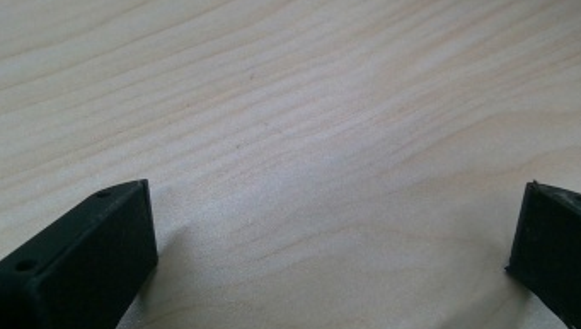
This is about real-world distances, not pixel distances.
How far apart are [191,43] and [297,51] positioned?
1.51 inches

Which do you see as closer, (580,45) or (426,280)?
(426,280)

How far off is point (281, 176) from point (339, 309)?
1.59 inches

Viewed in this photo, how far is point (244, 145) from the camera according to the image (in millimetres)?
115

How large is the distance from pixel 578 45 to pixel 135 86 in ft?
0.51

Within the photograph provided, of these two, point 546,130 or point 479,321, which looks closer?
point 479,321

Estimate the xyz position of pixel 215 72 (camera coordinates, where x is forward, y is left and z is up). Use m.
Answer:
(0.129, 0.026, 0.032)

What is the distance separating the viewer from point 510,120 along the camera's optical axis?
0.381ft

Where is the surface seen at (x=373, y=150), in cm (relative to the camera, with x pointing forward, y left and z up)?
(11.3, -2.6, 0.4)

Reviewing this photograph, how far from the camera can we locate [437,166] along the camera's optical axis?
0.11 m

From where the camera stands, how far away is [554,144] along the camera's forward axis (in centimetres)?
11.2

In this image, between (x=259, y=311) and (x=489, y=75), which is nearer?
(x=259, y=311)

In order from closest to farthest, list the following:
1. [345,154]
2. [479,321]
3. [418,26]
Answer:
1. [479,321]
2. [345,154]
3. [418,26]

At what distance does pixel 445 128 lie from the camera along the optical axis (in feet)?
0.38

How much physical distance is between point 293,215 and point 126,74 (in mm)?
78

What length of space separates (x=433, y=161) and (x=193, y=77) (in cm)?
8.3

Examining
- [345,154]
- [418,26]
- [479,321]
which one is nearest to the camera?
[479,321]

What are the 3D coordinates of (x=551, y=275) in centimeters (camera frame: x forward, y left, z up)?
(7.0, -5.1, -2.2)

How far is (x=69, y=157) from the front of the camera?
115 mm

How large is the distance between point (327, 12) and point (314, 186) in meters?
0.07

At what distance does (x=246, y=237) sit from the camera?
101mm

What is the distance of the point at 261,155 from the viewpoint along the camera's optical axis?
0.11m

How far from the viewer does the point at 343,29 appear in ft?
0.45
